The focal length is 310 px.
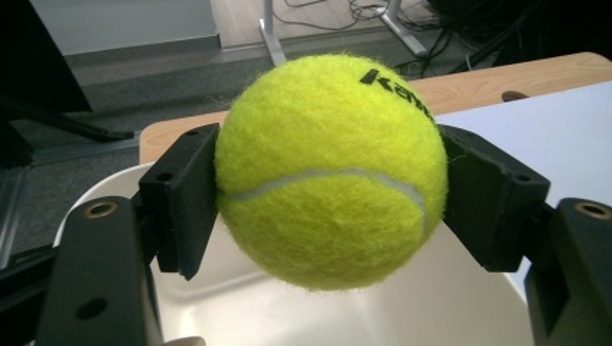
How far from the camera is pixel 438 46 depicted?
181.8 centimetres

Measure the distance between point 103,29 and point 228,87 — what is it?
1.937 feet

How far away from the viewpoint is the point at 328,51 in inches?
68.33

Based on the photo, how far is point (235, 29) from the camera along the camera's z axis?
5.935 feet

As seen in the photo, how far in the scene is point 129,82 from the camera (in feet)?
4.791

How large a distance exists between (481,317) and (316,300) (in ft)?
0.449

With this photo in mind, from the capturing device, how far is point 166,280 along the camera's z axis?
0.845 ft

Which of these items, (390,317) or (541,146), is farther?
(541,146)

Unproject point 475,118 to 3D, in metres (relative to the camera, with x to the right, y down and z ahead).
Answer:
(0.228, -0.073, 0.419)

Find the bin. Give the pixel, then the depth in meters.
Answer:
[448,309], 0.187 meters

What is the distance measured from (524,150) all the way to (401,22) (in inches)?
72.73

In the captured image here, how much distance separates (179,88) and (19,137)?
2.034 feet

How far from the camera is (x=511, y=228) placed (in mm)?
78

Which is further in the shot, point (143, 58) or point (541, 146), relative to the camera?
point (143, 58)

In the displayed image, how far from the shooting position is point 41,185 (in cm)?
112.2

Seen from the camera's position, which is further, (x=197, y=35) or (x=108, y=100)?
(x=197, y=35)

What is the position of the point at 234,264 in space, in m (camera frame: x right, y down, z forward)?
(-0.061, 0.078, 0.267)

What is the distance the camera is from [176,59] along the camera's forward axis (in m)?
1.586
